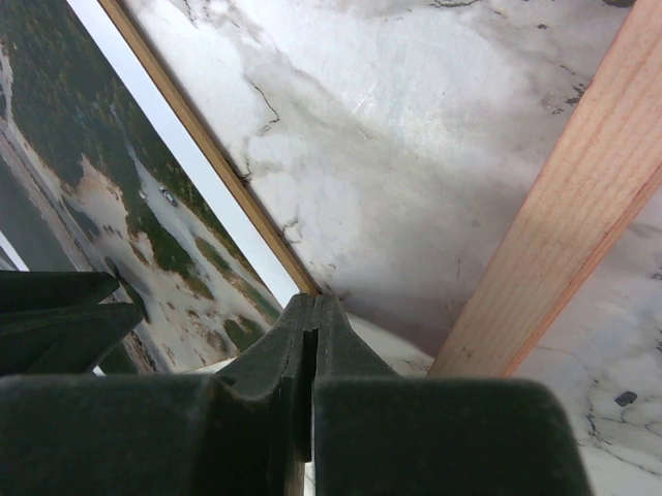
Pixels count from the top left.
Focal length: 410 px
How far away does the spot at pixel x=569, y=100 sit from the point where this was shot?
Answer:
roughly 84 millimeters
What depth does the camera see the spot at pixel x=286, y=119 at?
Answer:
roughly 126 millimeters
What's the camera depth reading for the spot at pixel x=442, y=71?
Answer:
roughly 95 millimeters
The spot at pixel x=249, y=149 closer than the spot at pixel x=514, y=347?
Answer:
no
Please estimate how far the spot at pixel x=442, y=71 lies from the spot at pixel x=286, y=119.
Answer:
roughly 51 millimeters
Let me know the depth of the spot at pixel x=428, y=186.
Answer:
roughly 110 millimeters
Distance of the spot at pixel x=356, y=301 from the lens?
Answer:
roughly 147 millimeters
